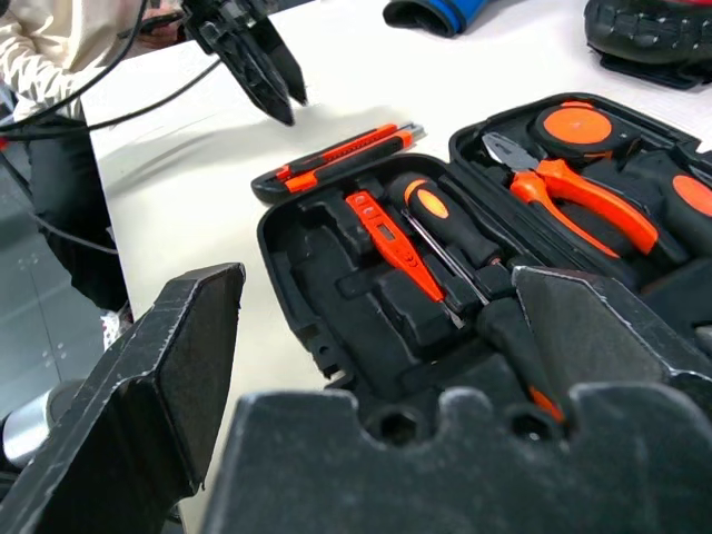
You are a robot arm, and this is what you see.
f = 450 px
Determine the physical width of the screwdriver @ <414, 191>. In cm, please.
The screwdriver @ <414, 191>: about 2.4 centimeters.

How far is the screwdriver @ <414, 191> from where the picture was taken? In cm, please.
29.1 centimeters, roughly.

